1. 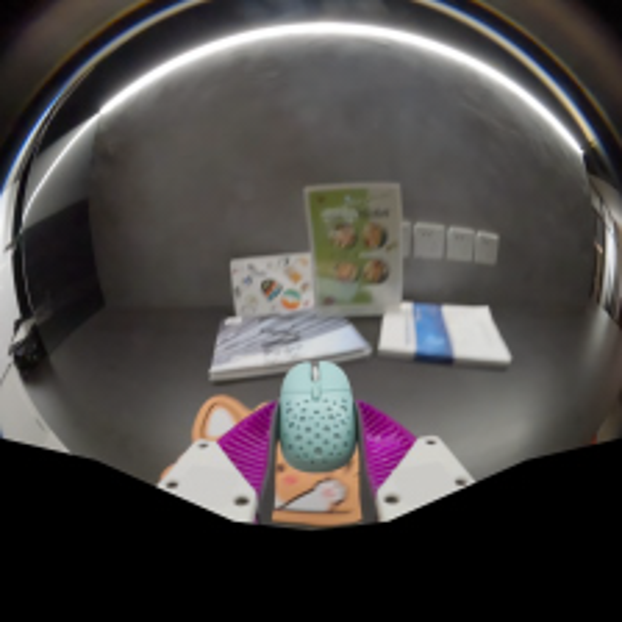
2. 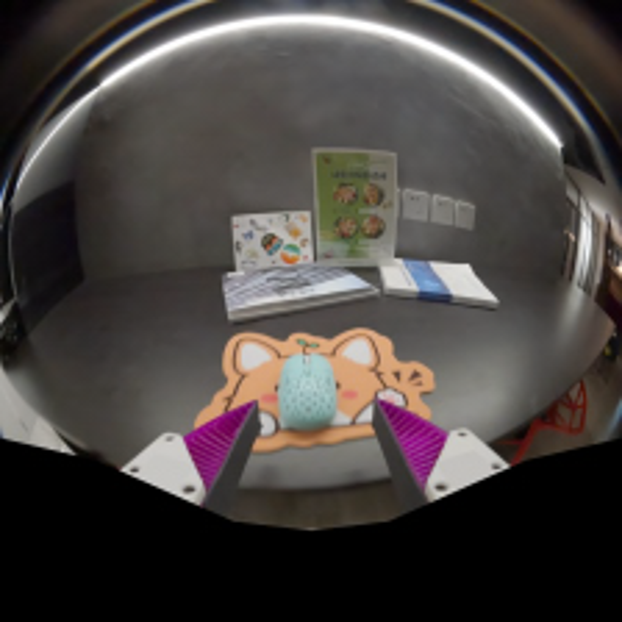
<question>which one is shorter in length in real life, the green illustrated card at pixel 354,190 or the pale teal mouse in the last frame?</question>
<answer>The pale teal mouse.</answer>
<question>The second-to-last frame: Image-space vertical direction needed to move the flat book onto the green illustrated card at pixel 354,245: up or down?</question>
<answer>Up.</answer>
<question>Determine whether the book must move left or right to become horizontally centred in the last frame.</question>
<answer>Left.</answer>
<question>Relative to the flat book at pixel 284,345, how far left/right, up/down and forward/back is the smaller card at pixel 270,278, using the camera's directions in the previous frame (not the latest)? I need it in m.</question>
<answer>Left 0.051 m, up 0.153 m, forward 0.134 m.</answer>
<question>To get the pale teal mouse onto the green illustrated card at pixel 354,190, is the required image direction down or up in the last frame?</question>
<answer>Up.</answer>
